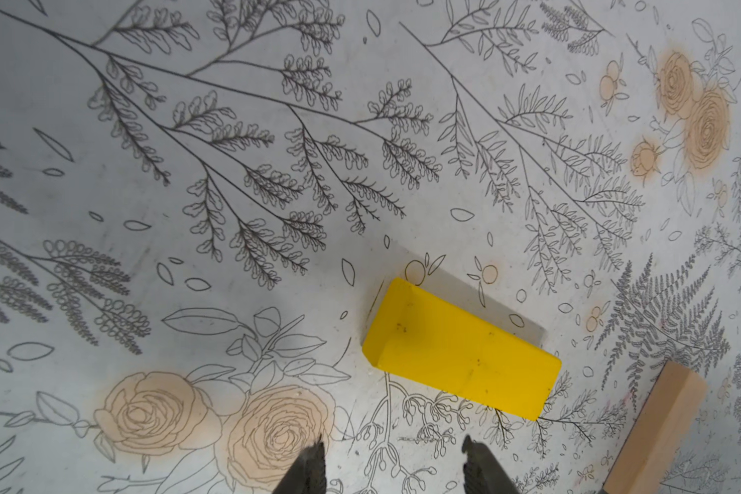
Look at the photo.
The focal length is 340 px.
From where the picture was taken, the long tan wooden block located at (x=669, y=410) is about 20.6 centimetres away.
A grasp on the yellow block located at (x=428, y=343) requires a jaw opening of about 2.9 centimetres.
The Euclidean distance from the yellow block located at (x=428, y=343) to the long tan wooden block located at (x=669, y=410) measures 18.6 centimetres.
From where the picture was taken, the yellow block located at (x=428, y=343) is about 12.2 centimetres away.
